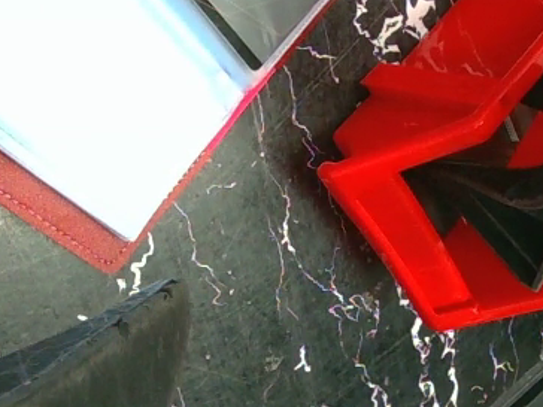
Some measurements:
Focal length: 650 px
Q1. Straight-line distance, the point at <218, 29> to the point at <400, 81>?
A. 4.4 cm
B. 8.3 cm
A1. B. 8.3 cm

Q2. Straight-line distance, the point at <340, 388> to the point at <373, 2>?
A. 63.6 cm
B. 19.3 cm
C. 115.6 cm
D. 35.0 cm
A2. B. 19.3 cm

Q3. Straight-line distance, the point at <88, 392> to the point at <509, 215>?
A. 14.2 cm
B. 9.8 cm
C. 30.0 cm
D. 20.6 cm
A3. D. 20.6 cm

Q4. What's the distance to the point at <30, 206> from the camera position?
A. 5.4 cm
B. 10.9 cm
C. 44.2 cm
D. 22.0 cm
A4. D. 22.0 cm

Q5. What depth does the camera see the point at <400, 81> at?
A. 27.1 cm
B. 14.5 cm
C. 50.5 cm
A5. A. 27.1 cm

